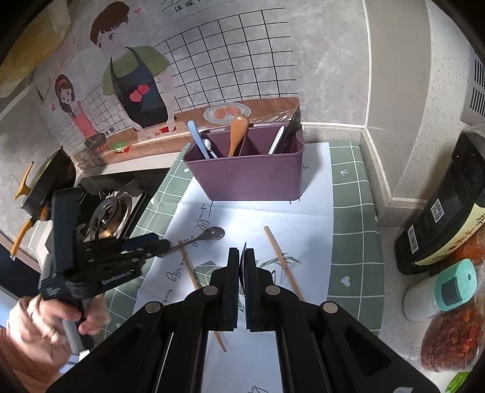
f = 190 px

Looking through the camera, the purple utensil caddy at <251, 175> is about 281 mm away.
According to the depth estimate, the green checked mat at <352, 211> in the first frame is 259 mm from the camera.
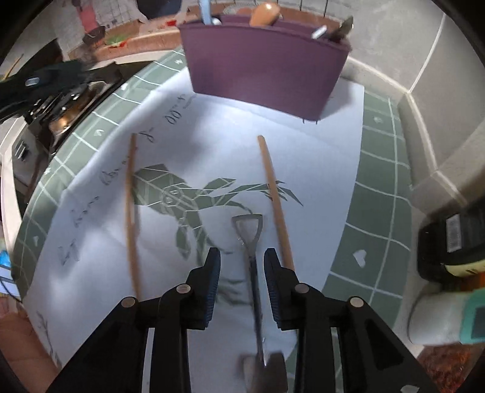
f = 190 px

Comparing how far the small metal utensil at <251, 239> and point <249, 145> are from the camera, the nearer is the small metal utensil at <251, 239>.
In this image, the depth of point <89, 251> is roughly 135 mm.
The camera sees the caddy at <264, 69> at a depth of 157 mm.
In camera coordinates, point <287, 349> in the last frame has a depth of 107 mm.
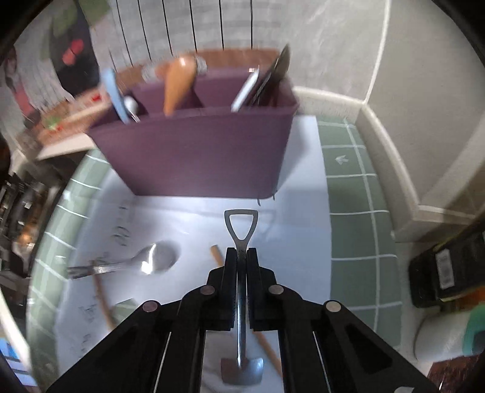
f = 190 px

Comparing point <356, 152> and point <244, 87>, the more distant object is point <356, 152>.
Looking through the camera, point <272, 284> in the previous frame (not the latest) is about 87 mm away.
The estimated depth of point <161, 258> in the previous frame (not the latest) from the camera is 138 mm.
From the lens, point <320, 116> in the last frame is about 249 mm away.
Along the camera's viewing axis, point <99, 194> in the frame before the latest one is 160 mm out.
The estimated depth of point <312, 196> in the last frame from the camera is 191 mm.
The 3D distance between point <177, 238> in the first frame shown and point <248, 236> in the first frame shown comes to 135 mm.
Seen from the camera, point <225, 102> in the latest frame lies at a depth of 169 mm.
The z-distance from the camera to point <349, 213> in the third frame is 170 mm.
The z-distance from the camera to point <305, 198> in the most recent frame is 190 mm.
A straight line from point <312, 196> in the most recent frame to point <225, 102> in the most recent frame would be 134 mm long.
